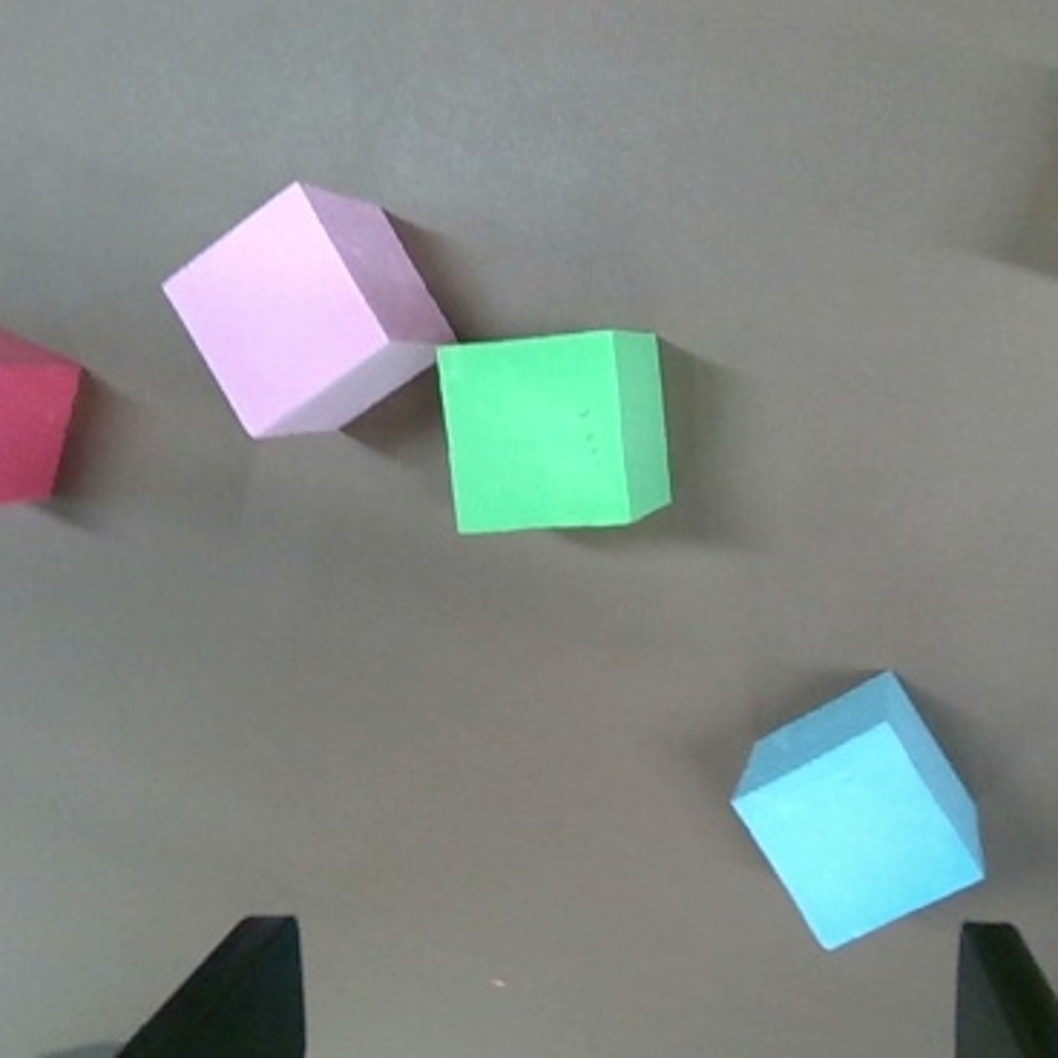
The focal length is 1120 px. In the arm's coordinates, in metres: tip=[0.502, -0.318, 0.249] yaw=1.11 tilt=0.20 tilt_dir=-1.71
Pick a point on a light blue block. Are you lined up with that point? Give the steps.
Light blue block: at (852, 803)
Where the gripper would land: (804, 627)
Error right in the image ≈ 0.021 m
Error up in the image ≈ -0.045 m
Image right, in the arm's axes = (cos(yaw), sin(yaw)) = (cos(1.11), sin(1.11)) = (0.445, 0.896)
Image up, in the arm's axes = (-sin(yaw), cos(yaw)) = (-0.896, 0.445)
Move = error right * image right + error up * image up = 0.021 * (0.445, 0.896) + (-0.045) * (-0.896, 0.445) = (0.050, -0.001) m
New position = tip + move = (0.502, -0.318) + (0.050, -0.001) = (0.552, -0.319) m
Distance to move = sqrt(0.050^2 + (-0.001)^2) = 0.050 m
Lined up (within 0.02 m)? 0.050 >= 0.02, so no
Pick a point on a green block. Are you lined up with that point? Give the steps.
Green block: at (553, 415)
Where the gripper would land: (804, 627)
Error right in the image ≈ -0.074 m
Error up in the image ≈ 0.081 m
Image right, in the arm's axes = (cos(yaw), sin(yaw)) = (cos(1.11), sin(1.11)) = (0.445, 0.896)
Image up, in the arm's axes = (-sin(yaw), cos(yaw)) = (-0.896, 0.445)
Move = error right * image right + error up * image up = -0.074 * (0.445, 0.896) + 0.081 * (-0.896, 0.445) = (-0.106, -0.030) m
New position = tip + move = (0.502, -0.318) + (-0.106, -0.030) = (0.396, -0.348) m
Distance to move = sqrt((-0.106)^2 + (-0.030)^2) = 0.110 m
Lined up (within 0.02 m)? 0.110 >= 0.02, so no
